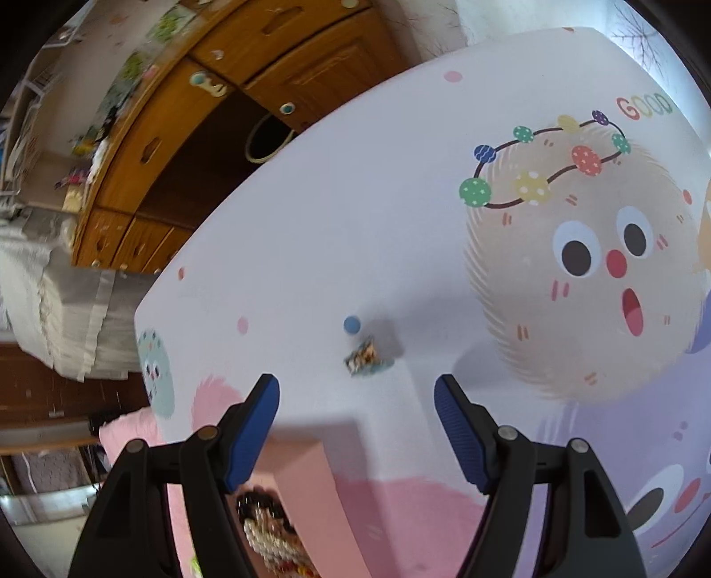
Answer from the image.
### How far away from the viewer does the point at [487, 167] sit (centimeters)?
12.1 cm

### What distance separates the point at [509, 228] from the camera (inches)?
4.6 in

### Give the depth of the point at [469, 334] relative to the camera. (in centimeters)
12.6 cm

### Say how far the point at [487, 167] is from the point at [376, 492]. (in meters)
0.203 m

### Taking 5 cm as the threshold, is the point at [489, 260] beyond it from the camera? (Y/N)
Y

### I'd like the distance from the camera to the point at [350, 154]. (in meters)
0.156 m

